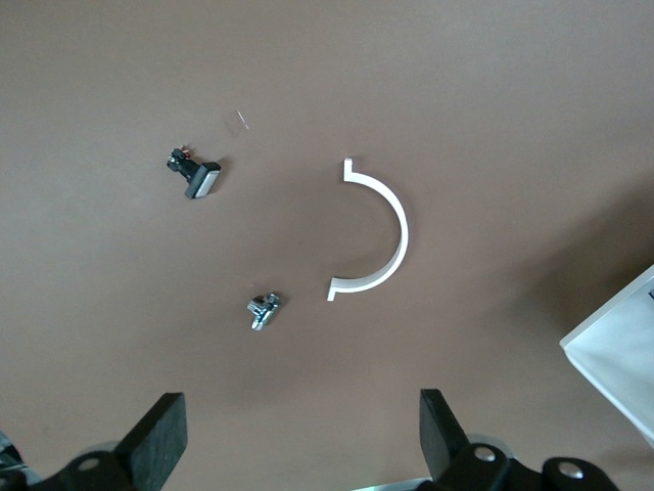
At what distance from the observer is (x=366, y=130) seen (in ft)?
1.580

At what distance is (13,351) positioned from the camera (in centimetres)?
67.2

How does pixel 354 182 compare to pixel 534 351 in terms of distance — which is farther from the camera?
pixel 534 351

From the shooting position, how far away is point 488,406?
1.983 ft

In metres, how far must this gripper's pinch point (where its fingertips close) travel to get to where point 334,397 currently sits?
0.499

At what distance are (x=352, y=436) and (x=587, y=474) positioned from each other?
0.620 metres

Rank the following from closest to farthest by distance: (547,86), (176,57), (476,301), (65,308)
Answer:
(547,86)
(176,57)
(476,301)
(65,308)

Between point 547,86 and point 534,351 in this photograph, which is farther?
point 534,351

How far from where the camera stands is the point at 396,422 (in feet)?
2.087

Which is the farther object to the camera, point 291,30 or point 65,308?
point 65,308

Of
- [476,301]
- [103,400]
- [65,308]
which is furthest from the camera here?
[103,400]

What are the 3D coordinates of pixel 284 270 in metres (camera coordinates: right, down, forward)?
(-0.064, 0.029, 0.561)

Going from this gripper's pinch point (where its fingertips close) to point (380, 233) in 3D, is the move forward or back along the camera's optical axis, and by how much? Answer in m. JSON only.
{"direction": "forward", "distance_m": 0.362}

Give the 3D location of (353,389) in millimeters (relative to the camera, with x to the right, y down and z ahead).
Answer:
(36, 219, 622)

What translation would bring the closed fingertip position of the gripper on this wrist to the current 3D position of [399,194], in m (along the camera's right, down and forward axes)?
(0.098, -0.132, 0.341)

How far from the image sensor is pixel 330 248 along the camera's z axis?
541mm

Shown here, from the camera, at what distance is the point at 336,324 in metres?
0.583

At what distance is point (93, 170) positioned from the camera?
0.540m

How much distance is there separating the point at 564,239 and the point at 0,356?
90.9 centimetres

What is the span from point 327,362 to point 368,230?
22.2 cm

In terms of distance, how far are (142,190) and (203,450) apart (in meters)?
0.472

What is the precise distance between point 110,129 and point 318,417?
528mm

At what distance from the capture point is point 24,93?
51.3 centimetres

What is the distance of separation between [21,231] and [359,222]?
0.503 metres

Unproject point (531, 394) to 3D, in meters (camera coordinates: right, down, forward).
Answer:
(0.302, 0.216, 0.588)

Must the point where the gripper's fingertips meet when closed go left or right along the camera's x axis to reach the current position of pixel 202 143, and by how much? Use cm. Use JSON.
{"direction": "left", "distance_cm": 15.4}

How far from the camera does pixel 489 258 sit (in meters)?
0.521
